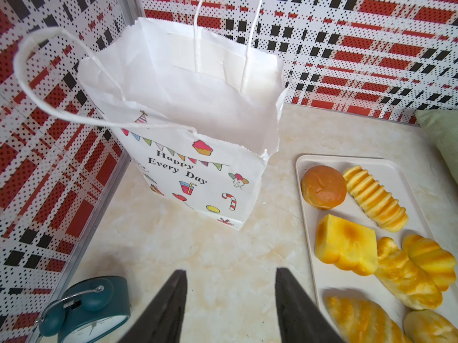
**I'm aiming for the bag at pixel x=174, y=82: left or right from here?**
left

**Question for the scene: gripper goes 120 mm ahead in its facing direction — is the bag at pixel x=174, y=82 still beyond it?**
yes

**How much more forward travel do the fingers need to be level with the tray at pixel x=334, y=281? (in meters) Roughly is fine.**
about 0.17 m

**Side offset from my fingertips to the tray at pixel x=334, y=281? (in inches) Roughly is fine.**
8 in right

